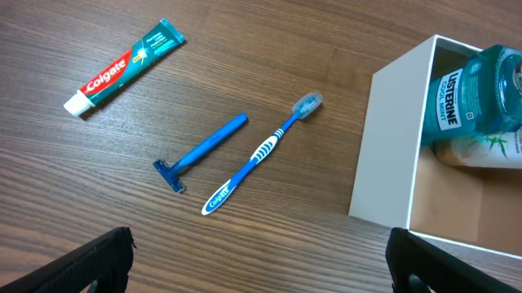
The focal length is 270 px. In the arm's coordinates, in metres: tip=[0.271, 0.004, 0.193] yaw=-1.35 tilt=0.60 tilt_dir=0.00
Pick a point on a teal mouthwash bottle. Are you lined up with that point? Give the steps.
Teal mouthwash bottle: at (474, 102)
Going straight down, the gripper lands at: (232, 200)
Offset right in the image ≈ 0.183 m
Offset up in the image ≈ 0.086 m
Image right, in the arm's axes = (cos(yaw), sin(yaw)) = (cos(-1.35), sin(-1.35)) = (0.219, -0.976)
Image up, in the arm's axes = (-sin(yaw), cos(yaw)) = (0.976, 0.219)
Move = offset right · image right + offset up · image up = 0.183 · (0.219, -0.976) + 0.086 · (0.976, 0.219) = (0.124, -0.160) m
Target = tip + move = (0.271, 0.004) + (0.124, -0.160) = (0.395, -0.156) m
Distance to move = √(0.124² + (-0.160)²) = 0.202 m
Lined up (within 0.02 m)? 0.202 ≥ 0.02, so no
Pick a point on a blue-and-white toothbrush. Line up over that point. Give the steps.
Blue-and-white toothbrush: at (311, 101)
Going straight down, the gripper lands at: (232, 200)
Offset right in the image ≈ 0.085 m
Offset up in the image ≈ 0.114 m
Image right, in the arm's axes = (cos(yaw), sin(yaw)) = (cos(-1.35), sin(-1.35)) = (0.219, -0.976)
Image up, in the arm's axes = (-sin(yaw), cos(yaw)) = (0.976, 0.219)
Move = offset right · image right + offset up · image up = 0.085 · (0.219, -0.976) + 0.114 · (0.976, 0.219) = (0.130, -0.058) m
Target = tip + move = (0.271, 0.004) + (0.130, -0.058) = (0.401, -0.054) m
Distance to move = √(0.130² + (-0.058)²) = 0.142 m
Lined up to begin with (within 0.02 m)? 0.142 ≥ 0.02, so no
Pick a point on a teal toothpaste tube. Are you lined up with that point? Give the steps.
Teal toothpaste tube: at (164, 39)
Going straight down, the gripper lands at: (232, 200)
Offset right in the image ≈ -0.082 m
Offset up in the image ≈ 0.178 m
Image right, in the arm's axes = (cos(yaw), sin(yaw)) = (cos(-1.35), sin(-1.35)) = (0.219, -0.976)
Image up, in the arm's axes = (-sin(yaw), cos(yaw)) = (0.976, 0.219)
Move = offset right · image right + offset up · image up = -0.082 · (0.219, -0.976) + 0.178 · (0.976, 0.219) = (0.156, 0.119) m
Target = tip + move = (0.271, 0.004) + (0.156, 0.119) = (0.427, 0.123) m
Distance to move = √(0.156² + 0.119²) = 0.196 m
Lined up (within 0.02 m)? 0.196 ≥ 0.02, so no
